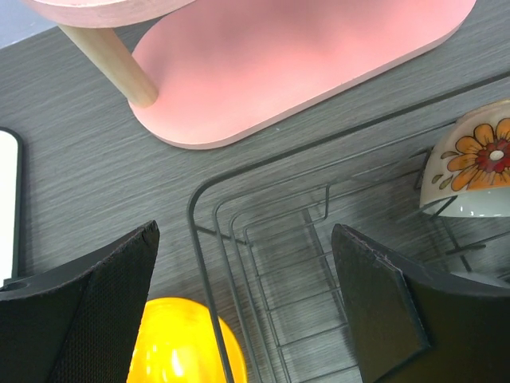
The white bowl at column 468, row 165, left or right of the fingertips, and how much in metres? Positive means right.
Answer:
0.128
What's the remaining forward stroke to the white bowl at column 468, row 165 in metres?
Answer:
0.045
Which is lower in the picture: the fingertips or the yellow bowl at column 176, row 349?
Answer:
the yellow bowl at column 176, row 349
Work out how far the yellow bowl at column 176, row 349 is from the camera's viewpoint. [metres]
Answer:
0.280
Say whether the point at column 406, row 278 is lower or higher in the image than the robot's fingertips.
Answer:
lower
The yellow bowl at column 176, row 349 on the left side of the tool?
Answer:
yes
